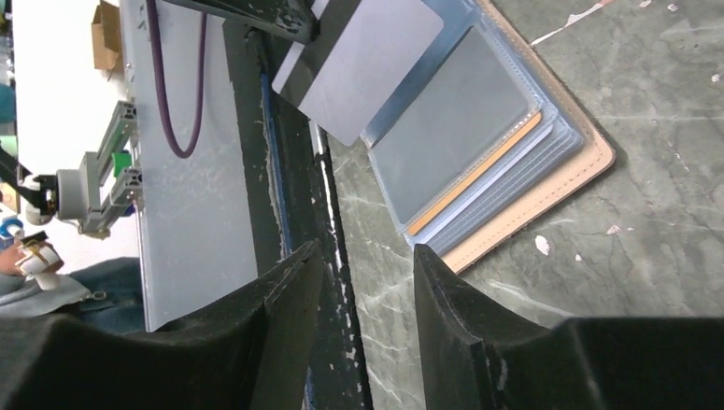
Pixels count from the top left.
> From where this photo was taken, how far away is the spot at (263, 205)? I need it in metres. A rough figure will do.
0.35 metres.
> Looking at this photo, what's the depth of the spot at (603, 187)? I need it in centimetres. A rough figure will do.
15 centimetres.
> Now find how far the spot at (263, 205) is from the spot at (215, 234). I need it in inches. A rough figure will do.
5 inches.
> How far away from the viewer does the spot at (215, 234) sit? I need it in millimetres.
440 millimetres.
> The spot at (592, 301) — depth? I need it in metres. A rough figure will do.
0.15 metres.
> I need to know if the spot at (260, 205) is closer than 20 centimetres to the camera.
No.
